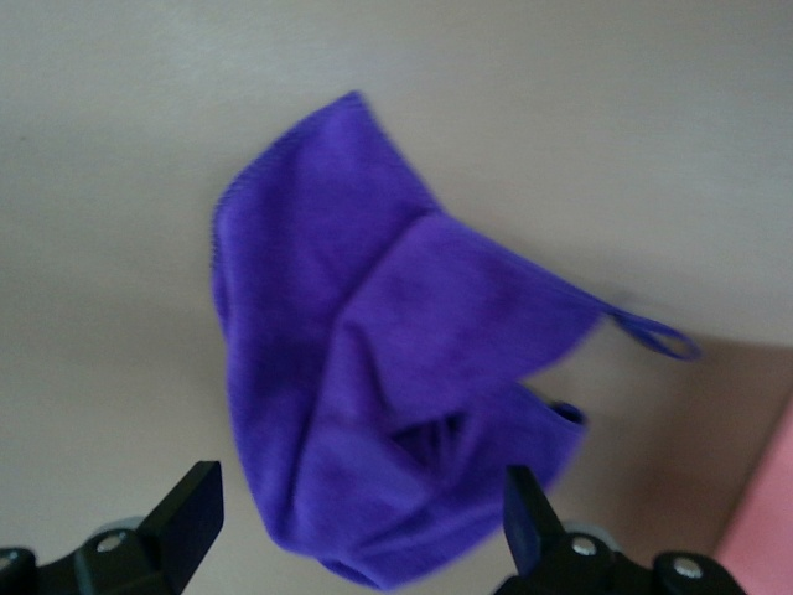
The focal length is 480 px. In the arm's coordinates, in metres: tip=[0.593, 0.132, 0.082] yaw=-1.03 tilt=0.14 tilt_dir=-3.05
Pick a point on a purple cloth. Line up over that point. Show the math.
Purple cloth: pixel (384, 329)
Where the gripper would land: (383, 395)
Offset right in the picture: about 0.001 m
Offset up in the picture: about 0.031 m
Picture right, in the arm's axes = (cos(yaw), sin(yaw)) = (cos(-1.03), sin(-1.03)) = (0.515, -0.857)
Picture up, in the arm's axes = (-sin(yaw), cos(yaw)) = (0.857, 0.515)
Move = offset right * picture right + offset up * picture up = 0.001 * (0.515, -0.857) + 0.031 * (0.857, 0.515) = (0.027, 0.015) m
Goal = tip + move = (0.593, 0.132) + (0.027, 0.015) = (0.620, 0.147) m
Length of the move = sqrt(0.027^2 + 0.015^2) = 0.031 m
Lined up before the move (within 0.02 m)? 0.031 >= 0.02, so no
